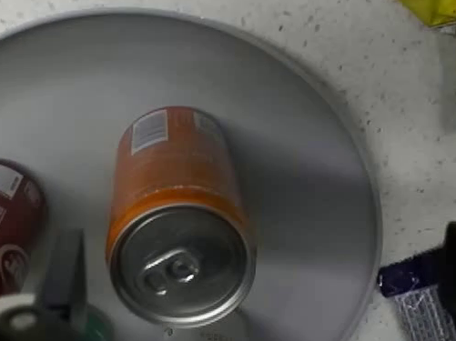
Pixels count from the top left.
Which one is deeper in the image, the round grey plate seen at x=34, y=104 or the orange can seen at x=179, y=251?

The round grey plate.

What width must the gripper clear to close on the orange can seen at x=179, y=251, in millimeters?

50 mm.

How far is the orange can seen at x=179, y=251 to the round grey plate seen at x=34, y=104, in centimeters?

12.6 cm.

